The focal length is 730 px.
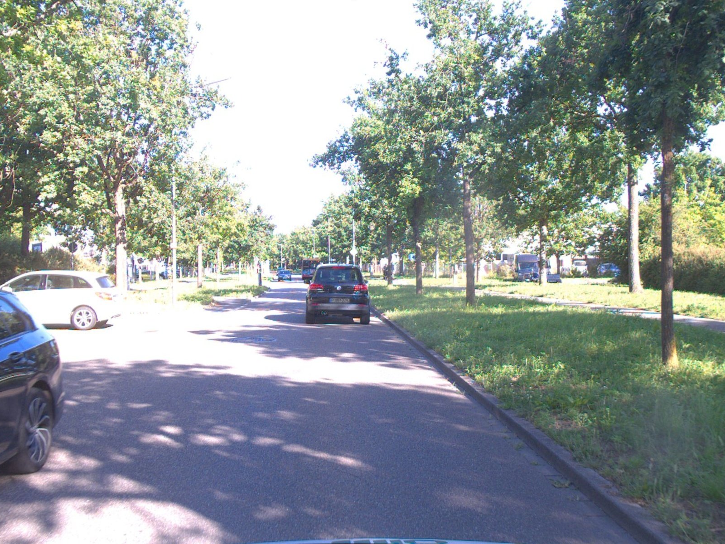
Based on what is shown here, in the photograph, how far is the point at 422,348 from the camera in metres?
14.5

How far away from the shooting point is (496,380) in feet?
29.9

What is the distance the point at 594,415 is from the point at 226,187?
1671 inches

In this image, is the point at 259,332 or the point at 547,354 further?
the point at 259,332

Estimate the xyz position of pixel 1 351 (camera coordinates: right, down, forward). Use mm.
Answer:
(-2545, 534, 5124)

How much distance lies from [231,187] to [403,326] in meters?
29.1

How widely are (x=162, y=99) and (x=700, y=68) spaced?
20320 millimetres

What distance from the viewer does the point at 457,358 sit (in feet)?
38.2

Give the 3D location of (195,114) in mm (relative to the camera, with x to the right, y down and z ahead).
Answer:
(-7153, -6462, 31305)

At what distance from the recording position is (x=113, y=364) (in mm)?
12706

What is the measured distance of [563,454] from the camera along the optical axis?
19.5ft

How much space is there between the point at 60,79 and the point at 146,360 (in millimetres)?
5357

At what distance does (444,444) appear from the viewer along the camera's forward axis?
6.57 m

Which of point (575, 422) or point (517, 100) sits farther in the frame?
point (517, 100)

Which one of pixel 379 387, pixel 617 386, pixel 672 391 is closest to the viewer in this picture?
pixel 672 391

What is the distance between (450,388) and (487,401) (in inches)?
41.6

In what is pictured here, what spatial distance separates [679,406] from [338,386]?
4.41 m

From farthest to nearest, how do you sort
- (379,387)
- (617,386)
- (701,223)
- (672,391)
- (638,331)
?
(701,223) > (638,331) > (379,387) > (617,386) > (672,391)

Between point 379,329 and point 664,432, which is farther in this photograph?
point 379,329

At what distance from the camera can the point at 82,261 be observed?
49425 mm

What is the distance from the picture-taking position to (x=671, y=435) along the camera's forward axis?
19.8 feet

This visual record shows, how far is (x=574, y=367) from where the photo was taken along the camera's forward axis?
952 centimetres

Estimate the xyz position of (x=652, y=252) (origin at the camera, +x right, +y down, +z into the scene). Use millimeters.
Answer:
(17114, -1072, 43423)
